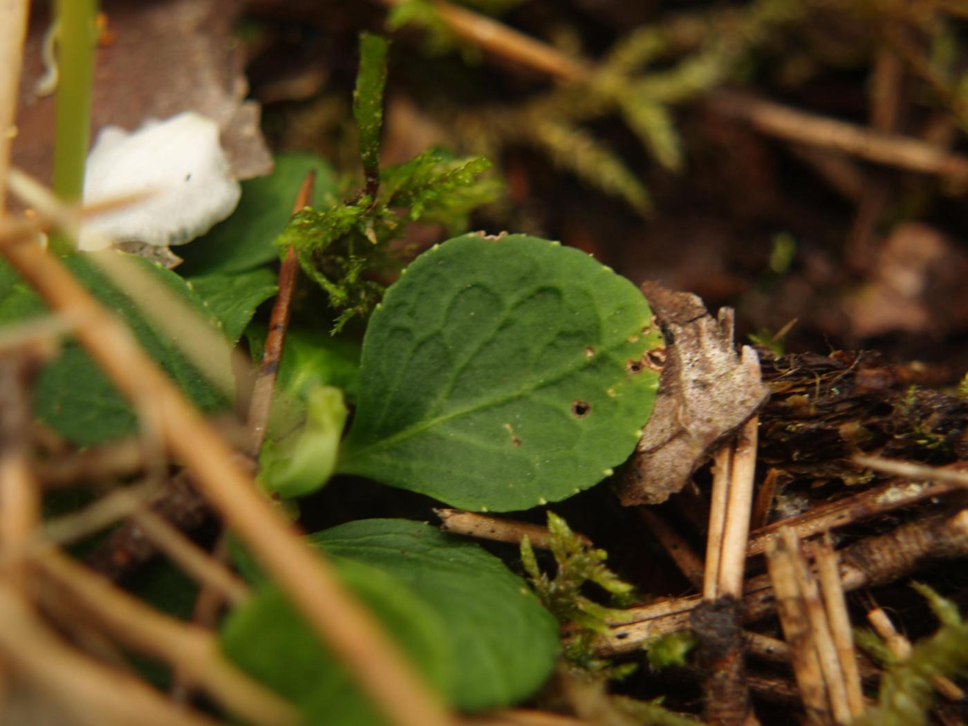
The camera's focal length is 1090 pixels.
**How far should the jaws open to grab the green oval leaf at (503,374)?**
Somewhere near 0.8 inches.

